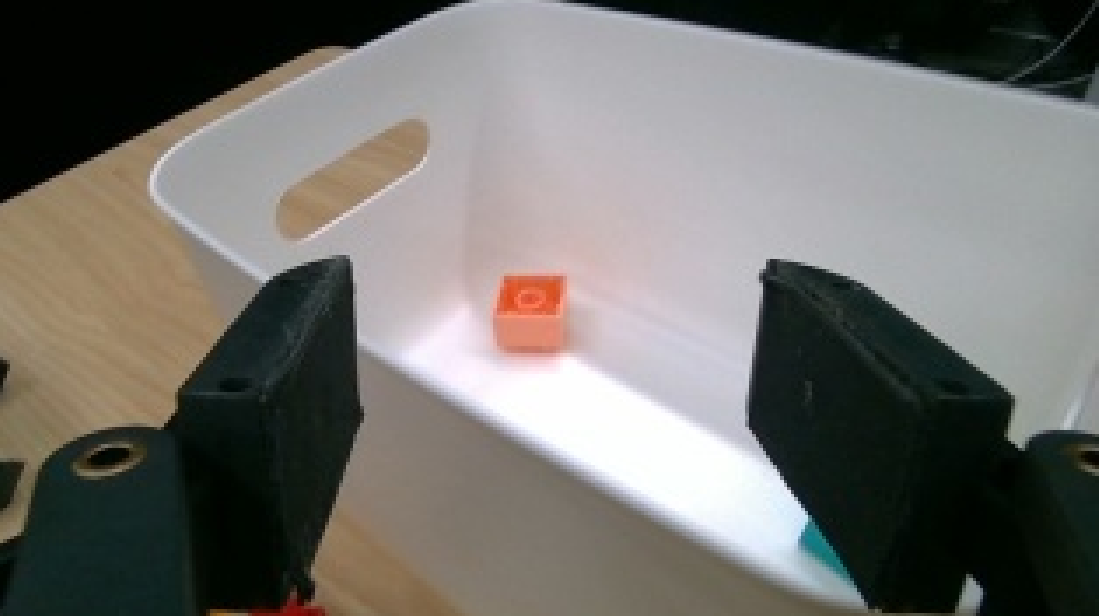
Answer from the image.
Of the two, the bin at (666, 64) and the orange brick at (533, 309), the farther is the orange brick.
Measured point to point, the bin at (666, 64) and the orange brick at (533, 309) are five inches apart.
